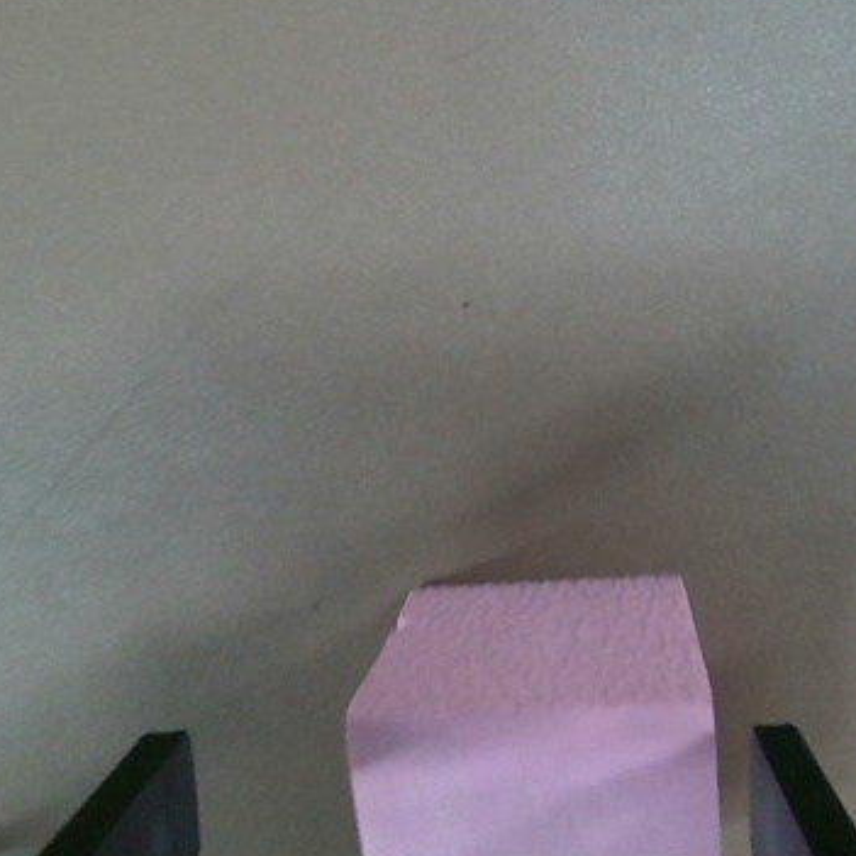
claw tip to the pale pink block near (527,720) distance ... 2.5 cm.
